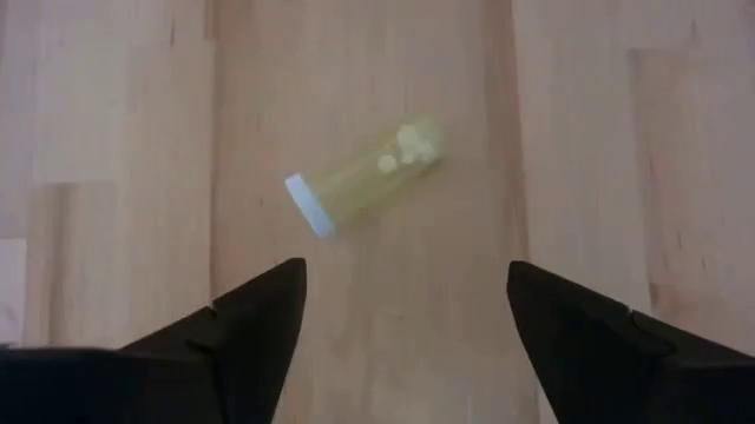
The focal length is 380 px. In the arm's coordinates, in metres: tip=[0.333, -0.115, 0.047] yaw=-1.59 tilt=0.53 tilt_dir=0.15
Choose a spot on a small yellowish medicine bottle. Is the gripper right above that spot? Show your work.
Small yellowish medicine bottle: pixel (367, 177)
Where the gripper would land: (417, 281)
Offset right in the picture ≈ -0.021 m
Offset up in the picture ≈ 0.045 m
Picture right, in the arm's axes = (cos(yaw), sin(yaw)) = (cos(-1.59), sin(-1.59)) = (-0.019, -1.000)
Picture up, in the arm's axes = (-sin(yaw), cos(yaw)) = (1.000, -0.019)
Move = offset right × picture right + offset up × picture up = -0.021 × (-0.019, -1.000) + 0.045 × (1.000, -0.019) = (0.045, 0.020) m
Goal = tip + move = (0.333, -0.115) + (0.045, 0.020) = (0.378, -0.095) m
Distance to move = √(0.045² + 0.020²) = 0.049 m
Lined up (within 0.02 m)? 0.049 ≥ 0.02, so no
